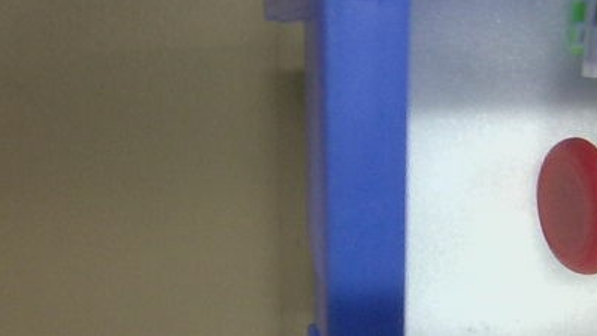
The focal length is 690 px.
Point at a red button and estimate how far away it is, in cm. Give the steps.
Pixel: (584, 203)
Endpoints: (581, 138), (581, 274)
Apparent span = 274 - 138 = 136 px
True span ≈ 4.8 cm
Distance from the camera = focal length * true span / apparent span = 690 * 4.8 / 136 = 24.4 cm
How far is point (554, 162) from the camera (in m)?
0.25
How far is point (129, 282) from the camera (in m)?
0.30
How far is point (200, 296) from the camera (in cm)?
30.2
